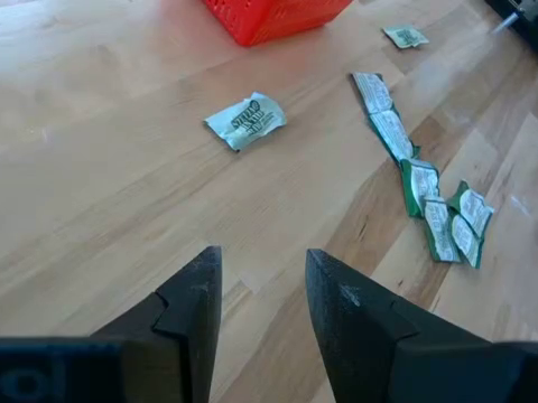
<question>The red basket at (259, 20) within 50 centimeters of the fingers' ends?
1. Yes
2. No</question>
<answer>1</answer>
